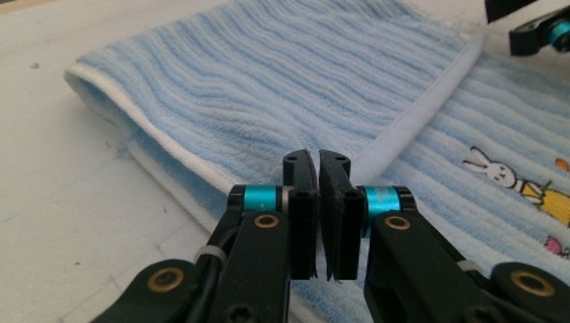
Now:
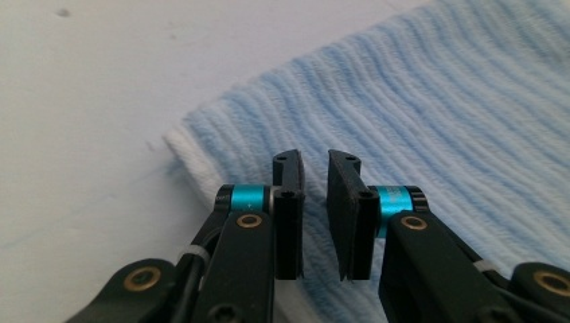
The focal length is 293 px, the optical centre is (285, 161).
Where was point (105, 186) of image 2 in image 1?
[75, 174]
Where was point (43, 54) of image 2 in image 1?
[21, 96]
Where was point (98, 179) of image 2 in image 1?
[70, 171]
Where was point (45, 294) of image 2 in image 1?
[35, 244]
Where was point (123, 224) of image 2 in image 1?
[89, 196]
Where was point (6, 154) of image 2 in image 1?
out of view
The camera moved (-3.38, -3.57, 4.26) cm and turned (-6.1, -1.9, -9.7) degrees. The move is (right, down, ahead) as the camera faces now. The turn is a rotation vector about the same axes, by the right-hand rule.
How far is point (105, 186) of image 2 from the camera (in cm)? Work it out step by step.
Same point in image 1: (75, 174)
Lens distortion: small
Without the rotation = (75, 174) rotated by (6.1, 1.9, 9.7) degrees = (91, 109)
Shift in y = 109 - 186 = -77 px
Pixels from centre = 109 - 161 = -52 px
Depth = (focal length * move down - pixels from centre * move ahead) / shift = (293 * (-3.57) - (-52) * 4.26) / (-77) = (-1046.01 - (-221.52)) / (-77) = -824.49 / (-77) = 10.7 cm
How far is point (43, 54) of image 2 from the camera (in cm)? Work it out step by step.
Same point in image 1: (21, 96)
Lens distortion: small
Without the rotation = (21, 96) rotated by (6.1, 1.9, 9.7) degrees = (46, 21)
Shift in y = 21 - 54 = -33 px
Pixels from centre = 21 - 161 = -140 px
Depth = (focal length * move down - pixels from centre * move ahead) / shift = (293 * (-3.57) - (-140) * 4.26) / (-33) = (-1046.01 - (-596.4)) / (-33) = -449.61 / (-33) = 13.6 cm
